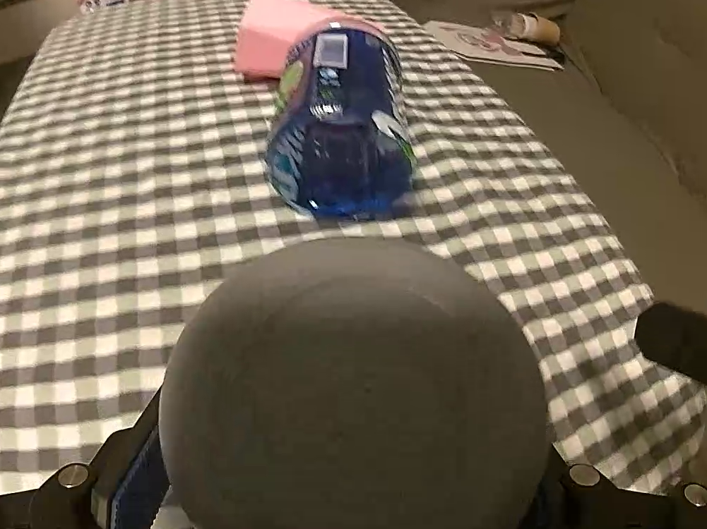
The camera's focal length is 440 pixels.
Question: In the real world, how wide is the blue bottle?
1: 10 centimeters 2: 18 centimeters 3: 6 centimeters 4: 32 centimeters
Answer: 3: 6 centimeters

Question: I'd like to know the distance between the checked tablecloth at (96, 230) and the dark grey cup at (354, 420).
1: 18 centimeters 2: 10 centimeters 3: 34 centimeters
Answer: 1: 18 centimeters

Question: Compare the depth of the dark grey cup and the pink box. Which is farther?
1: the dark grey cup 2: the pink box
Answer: 2: the pink box

